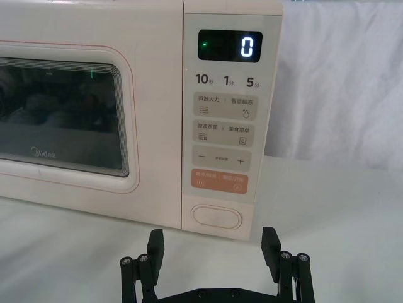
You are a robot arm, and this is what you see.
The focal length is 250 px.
- closest to lens, the button at 218,217 or the display at 230,46: the display
- closest to lens, the spot at 145,11 or the microwave door at 63,114: the spot at 145,11
- closest to lens, the spot at 48,22 or the spot at 145,192: the spot at 48,22
- closest to lens, the spot at 325,160 or the orange key at 219,181: the orange key at 219,181
- closest to lens, the spot at 206,27 or the spot at 210,123: the spot at 206,27
- the spot at 273,83 observed depth: 8.4 inches
- real distance the microwave door at 63,114 to the orange key at 219,181: 7.4 inches
